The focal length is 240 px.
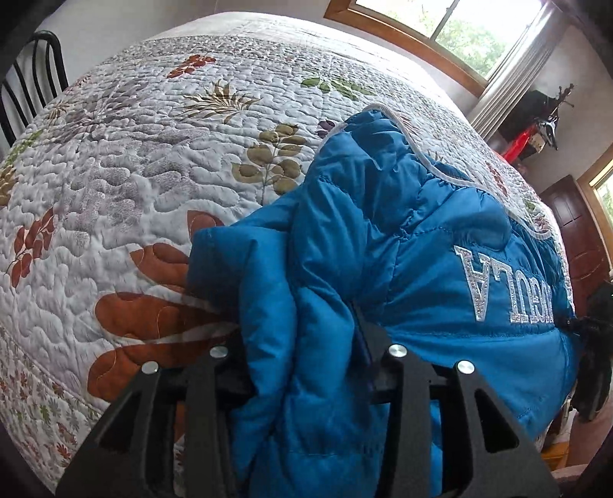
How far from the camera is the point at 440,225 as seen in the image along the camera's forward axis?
0.14m

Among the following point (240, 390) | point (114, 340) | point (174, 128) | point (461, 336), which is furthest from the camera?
point (174, 128)

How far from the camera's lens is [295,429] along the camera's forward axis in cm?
7.1

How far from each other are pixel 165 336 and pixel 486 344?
0.20 metres

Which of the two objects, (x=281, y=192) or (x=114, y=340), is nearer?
(x=114, y=340)

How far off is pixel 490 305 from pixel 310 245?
134 millimetres

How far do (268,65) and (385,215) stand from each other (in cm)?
31.9

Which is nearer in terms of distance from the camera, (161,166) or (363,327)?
(363,327)

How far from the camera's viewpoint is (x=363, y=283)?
11.9cm

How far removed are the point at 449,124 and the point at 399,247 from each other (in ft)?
1.39

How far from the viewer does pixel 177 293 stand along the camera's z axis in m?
0.12

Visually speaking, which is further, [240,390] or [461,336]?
[461,336]

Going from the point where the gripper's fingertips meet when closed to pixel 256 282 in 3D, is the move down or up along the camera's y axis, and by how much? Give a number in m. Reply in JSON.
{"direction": "up", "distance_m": 0.022}

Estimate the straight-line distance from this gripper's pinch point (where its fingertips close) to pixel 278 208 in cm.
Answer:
6.2

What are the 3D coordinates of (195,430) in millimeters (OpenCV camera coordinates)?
(-29, 47, 43)

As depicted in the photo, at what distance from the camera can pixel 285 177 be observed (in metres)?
0.17

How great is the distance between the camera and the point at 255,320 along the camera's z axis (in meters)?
0.09

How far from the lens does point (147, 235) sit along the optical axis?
12.3cm

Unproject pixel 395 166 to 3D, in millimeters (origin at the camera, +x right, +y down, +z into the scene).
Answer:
(58, -56, 140)

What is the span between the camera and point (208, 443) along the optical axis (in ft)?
0.13

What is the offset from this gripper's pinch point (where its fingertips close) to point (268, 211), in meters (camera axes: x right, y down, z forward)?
(-0.022, -0.058, 0.000)

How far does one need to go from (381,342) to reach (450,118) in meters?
0.55

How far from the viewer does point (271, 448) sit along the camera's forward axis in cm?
6.8

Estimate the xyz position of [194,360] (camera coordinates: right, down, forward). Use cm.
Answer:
(-5.8, 5.6, 10.2)

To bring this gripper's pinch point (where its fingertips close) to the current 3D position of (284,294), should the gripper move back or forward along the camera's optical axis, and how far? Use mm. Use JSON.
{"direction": "back", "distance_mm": 35}

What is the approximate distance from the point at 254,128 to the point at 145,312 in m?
0.18

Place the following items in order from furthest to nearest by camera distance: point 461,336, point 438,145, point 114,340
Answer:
point 438,145
point 461,336
point 114,340
